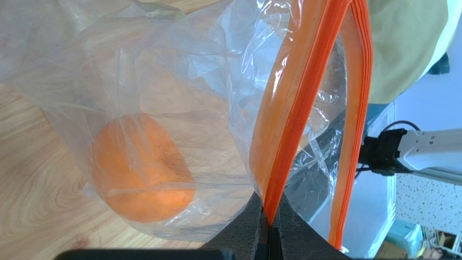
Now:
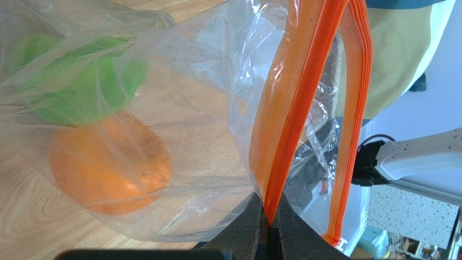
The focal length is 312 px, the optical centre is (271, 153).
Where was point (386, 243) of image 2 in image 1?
[420, 237]
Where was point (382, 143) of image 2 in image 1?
[404, 132]
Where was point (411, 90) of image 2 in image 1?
[431, 72]
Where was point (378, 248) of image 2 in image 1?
[412, 244]
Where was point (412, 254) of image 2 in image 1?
[449, 248]
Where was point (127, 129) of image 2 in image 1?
[133, 120]
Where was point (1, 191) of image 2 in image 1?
[14, 182]
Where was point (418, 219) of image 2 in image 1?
[452, 211]
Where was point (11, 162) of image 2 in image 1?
[22, 154]
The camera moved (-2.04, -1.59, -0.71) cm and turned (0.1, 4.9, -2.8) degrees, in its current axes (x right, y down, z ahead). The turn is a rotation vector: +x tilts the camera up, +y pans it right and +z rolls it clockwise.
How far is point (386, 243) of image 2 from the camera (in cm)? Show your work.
Match in image 1: (420, 237)
Lens distortion: small
Corrected for the turn = (420, 237) rotated by (-0.1, -4.9, 2.8) degrees = (384, 241)
Disparity in x = 384 - 386 = -2 px, too small to triangulate
Estimated depth: about 390.5 cm
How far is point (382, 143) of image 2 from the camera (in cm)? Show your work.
Match in image 1: (404, 132)
Lens distortion: small
Corrected for the turn = (404, 132) rotated by (-0.1, -4.9, 2.8) degrees = (374, 139)
Disparity in x = 374 - 382 = -8 px, too small to triangulate
Estimated depth: about 61.9 cm
